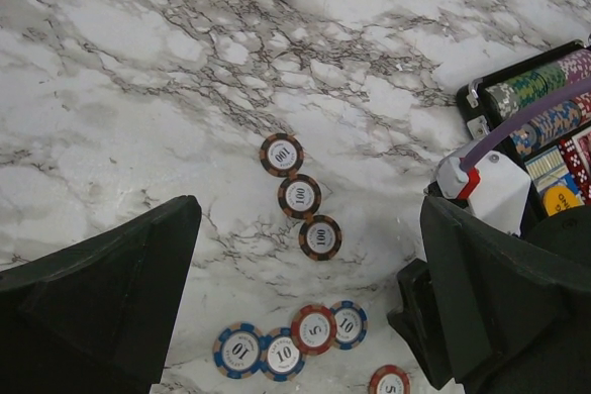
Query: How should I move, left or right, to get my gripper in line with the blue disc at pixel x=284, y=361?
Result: left
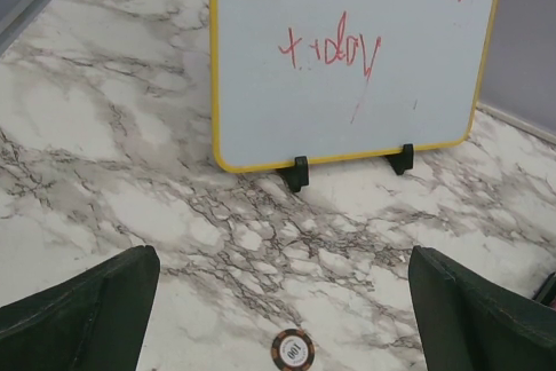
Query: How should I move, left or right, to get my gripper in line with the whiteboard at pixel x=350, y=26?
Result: right
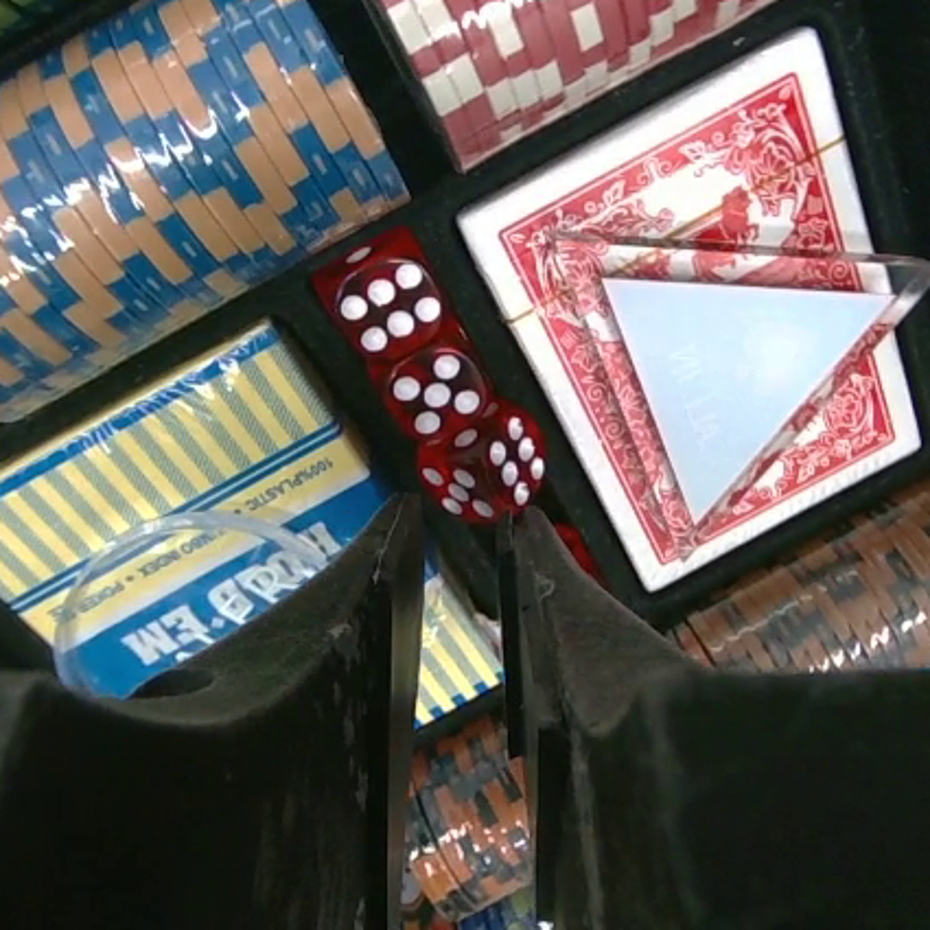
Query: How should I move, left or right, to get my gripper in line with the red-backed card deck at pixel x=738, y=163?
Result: right
